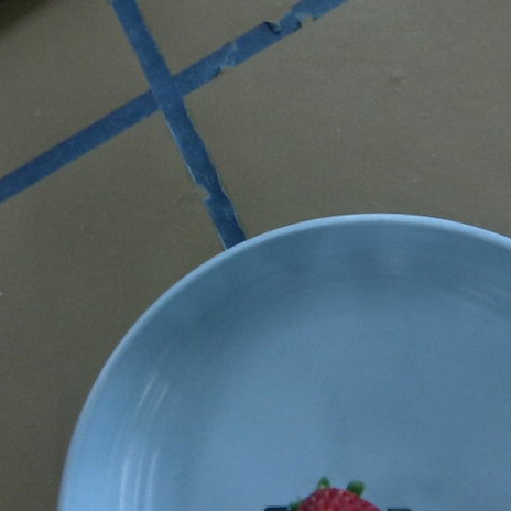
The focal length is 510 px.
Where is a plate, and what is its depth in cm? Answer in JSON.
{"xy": [420, 357], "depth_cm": 16.7}
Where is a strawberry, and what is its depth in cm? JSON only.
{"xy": [329, 507], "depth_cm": 14.0}
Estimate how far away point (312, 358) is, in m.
0.174
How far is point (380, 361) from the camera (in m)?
0.169
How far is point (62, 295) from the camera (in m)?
0.201
